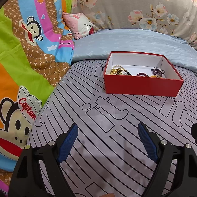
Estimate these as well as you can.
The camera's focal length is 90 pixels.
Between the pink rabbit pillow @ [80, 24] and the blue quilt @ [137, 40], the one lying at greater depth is the pink rabbit pillow.
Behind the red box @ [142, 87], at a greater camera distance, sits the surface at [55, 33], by 28.5 cm.
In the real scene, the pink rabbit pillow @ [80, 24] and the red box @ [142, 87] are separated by 89.8 cm, point to point.
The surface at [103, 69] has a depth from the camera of 36.9 cm.
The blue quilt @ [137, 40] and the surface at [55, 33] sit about 60.0 cm from each other.
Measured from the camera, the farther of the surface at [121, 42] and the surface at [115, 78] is the surface at [121, 42].
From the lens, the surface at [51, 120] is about 23.2 cm away.
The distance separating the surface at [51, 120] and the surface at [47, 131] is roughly 3.3 cm.
